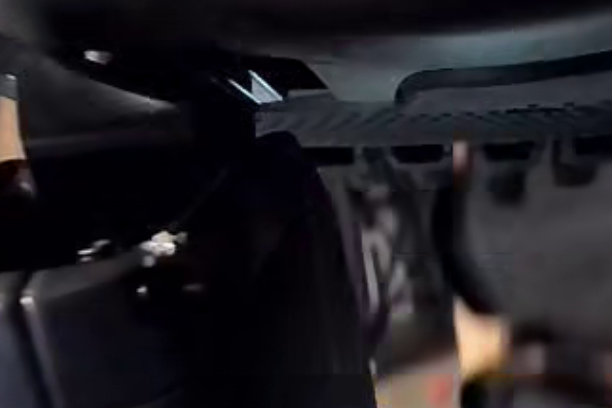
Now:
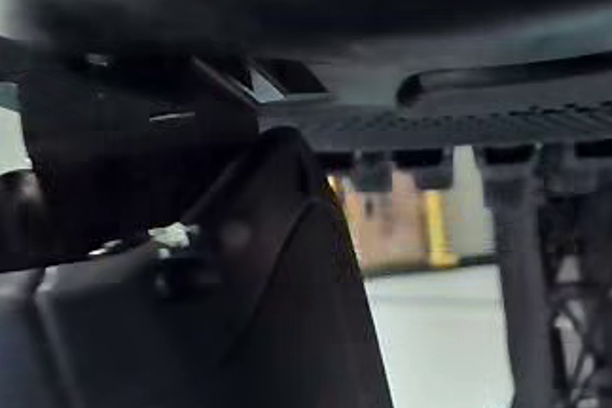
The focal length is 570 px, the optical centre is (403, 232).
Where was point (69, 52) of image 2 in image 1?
on the gripper
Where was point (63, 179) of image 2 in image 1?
on the gripper
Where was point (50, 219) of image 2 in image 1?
on the gripper
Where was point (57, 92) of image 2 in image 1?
on the gripper
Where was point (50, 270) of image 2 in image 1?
on the gripper
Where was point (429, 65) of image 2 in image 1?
on the gripper
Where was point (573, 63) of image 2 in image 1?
on the gripper
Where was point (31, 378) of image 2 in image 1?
on the gripper
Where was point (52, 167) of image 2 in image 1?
on the gripper
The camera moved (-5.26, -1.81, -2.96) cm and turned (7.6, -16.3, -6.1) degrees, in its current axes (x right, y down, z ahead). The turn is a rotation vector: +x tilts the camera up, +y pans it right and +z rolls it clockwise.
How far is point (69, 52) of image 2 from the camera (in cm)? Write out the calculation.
Same point in image 1: it moves with the camera, so can't triangulate
Depth by eye: about 6.1 cm
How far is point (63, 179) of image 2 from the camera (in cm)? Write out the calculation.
Same point in image 1: it moves with the camera, so can't triangulate
Depth by eye: about 6.2 cm
